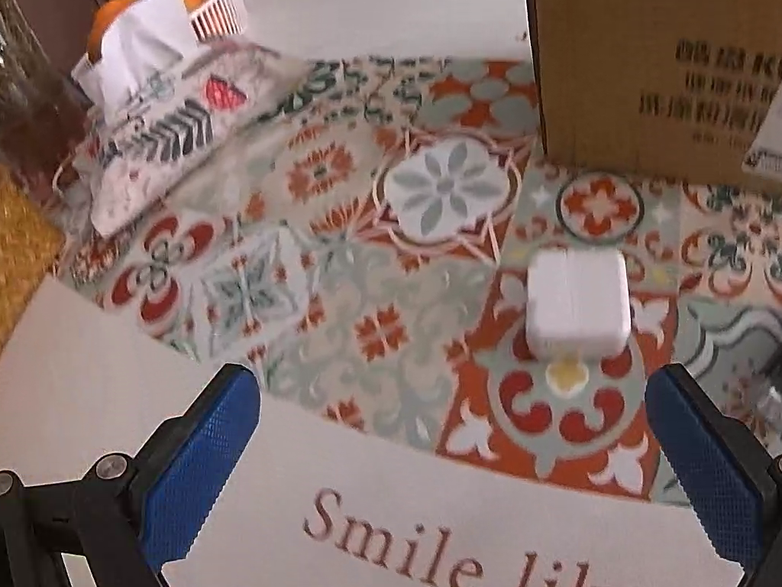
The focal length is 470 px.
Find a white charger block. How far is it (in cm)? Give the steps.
Pixel: (578, 307)
Opposite edges: (578, 250), (578, 358)
Apparent span = 358 − 250 = 108 px
Physical span ≈ 4.8 cm
Depth = focal length × physical span ÷ apparent span = 470 × 4.8 ÷ 108 = 20.9 cm
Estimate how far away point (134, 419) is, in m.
0.221
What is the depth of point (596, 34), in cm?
19.8
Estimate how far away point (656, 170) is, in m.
0.254
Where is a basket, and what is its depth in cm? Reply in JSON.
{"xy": [221, 17], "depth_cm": 46.7}
